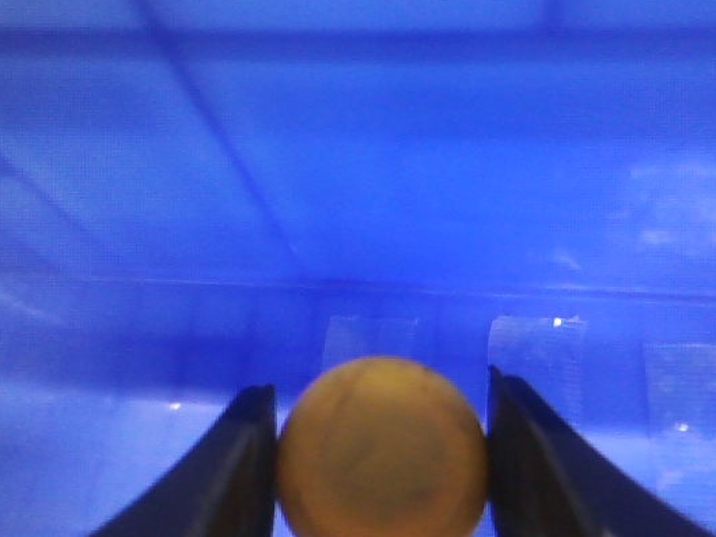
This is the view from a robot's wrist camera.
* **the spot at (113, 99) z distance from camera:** 13.7 centimetres
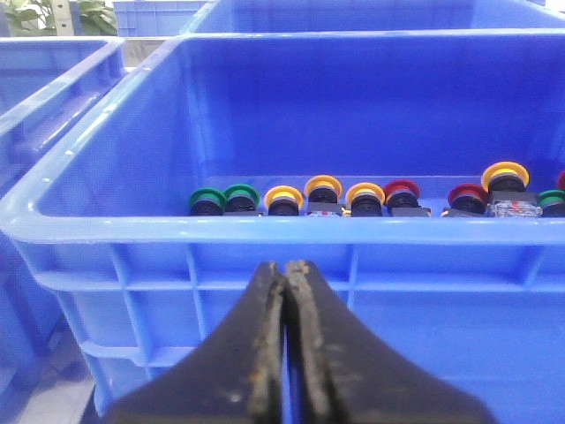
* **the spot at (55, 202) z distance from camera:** 19.7 centimetres
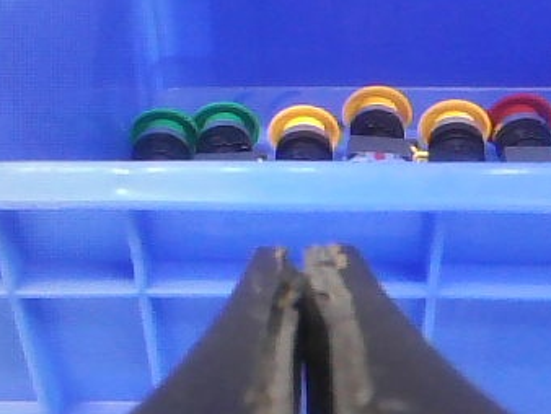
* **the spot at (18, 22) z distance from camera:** 28.2 centimetres
